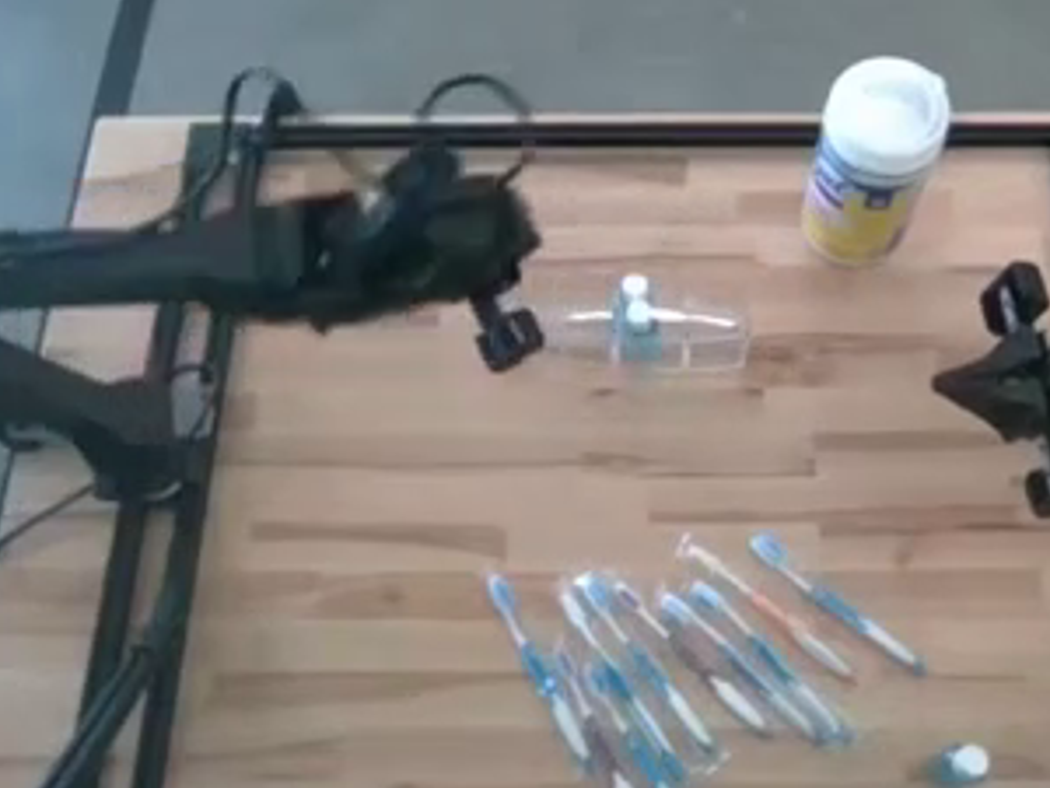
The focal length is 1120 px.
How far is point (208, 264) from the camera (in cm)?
71.2
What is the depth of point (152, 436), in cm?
91.1
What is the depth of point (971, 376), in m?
0.824
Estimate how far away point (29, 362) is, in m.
0.818
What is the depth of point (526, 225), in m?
0.814
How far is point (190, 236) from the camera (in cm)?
71.9
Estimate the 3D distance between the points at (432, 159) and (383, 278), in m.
0.144
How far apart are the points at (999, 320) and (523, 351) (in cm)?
38.1
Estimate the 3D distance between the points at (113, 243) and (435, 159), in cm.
24.4
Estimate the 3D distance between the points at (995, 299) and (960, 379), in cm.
10.9
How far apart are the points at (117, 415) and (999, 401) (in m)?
0.686
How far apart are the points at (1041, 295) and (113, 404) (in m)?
0.733
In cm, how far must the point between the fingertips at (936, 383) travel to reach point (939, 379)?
0.4
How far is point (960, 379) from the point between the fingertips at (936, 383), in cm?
2.0
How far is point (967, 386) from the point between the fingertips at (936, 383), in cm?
2.2
